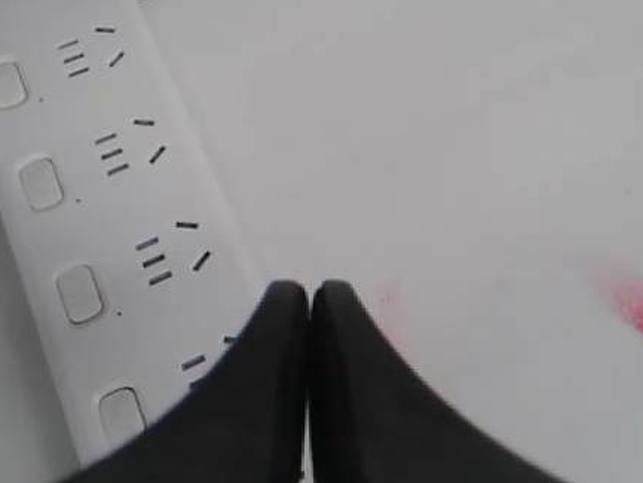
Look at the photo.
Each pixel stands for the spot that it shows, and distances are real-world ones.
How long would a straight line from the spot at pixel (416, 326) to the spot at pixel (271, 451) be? Measured in 3D, the distance from the spot at pixel (416, 326) to the spot at pixel (271, 451) is 0.204 m.
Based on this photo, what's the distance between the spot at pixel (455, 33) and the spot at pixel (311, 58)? Taking depth into account, the spot at pixel (455, 33) and the spot at pixel (311, 58) are 0.063 m apart.
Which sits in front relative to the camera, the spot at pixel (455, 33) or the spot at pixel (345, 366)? Between the spot at pixel (455, 33) and the spot at pixel (345, 366), the one closer to the camera is the spot at pixel (345, 366).
